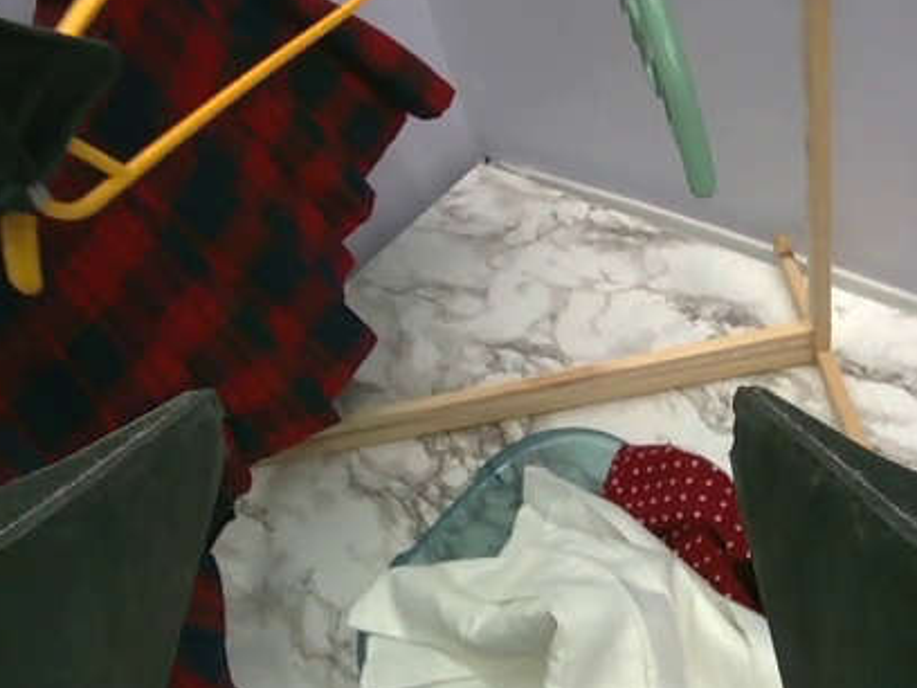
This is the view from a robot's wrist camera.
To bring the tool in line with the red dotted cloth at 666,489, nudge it right.
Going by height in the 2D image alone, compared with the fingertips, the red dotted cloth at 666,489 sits lower.
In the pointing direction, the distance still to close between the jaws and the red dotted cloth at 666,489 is 18.6 centimetres.
